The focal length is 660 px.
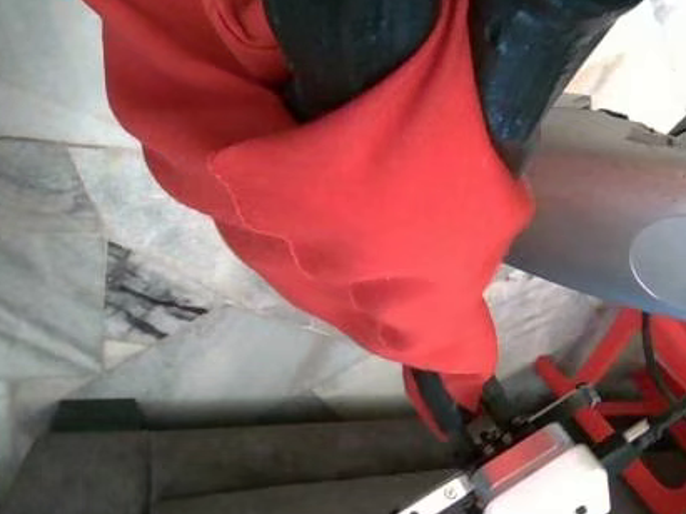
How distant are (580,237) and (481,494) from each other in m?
0.13

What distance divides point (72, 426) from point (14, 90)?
1.781 feet

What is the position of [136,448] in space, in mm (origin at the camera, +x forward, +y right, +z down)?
(1064, -323, 299)

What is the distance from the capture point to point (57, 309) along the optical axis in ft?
3.35

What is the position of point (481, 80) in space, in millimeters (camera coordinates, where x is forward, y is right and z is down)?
(60, 13, -16)

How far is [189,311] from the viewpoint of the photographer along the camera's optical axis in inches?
42.43

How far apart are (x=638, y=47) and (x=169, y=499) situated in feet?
3.38

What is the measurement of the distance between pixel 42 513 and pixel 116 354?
24.9cm

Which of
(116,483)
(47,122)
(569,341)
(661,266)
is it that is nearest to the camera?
(661,266)

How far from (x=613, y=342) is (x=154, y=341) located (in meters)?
0.82

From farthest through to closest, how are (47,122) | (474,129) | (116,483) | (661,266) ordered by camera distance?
(116,483)
(47,122)
(661,266)
(474,129)

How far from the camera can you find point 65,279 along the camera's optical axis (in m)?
0.99

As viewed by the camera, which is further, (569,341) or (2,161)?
(569,341)

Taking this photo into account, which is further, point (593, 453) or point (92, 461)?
point (92, 461)

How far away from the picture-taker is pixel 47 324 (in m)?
1.03

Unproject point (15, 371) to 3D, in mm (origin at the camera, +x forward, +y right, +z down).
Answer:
(1071, -514, 179)

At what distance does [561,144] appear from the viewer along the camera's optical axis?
0.31 metres

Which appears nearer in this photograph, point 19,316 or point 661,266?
point 661,266

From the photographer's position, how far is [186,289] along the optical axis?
104.9 cm

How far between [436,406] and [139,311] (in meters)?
0.84

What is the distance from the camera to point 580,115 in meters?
0.32

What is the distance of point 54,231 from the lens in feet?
3.10

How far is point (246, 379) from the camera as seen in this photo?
47.22 inches
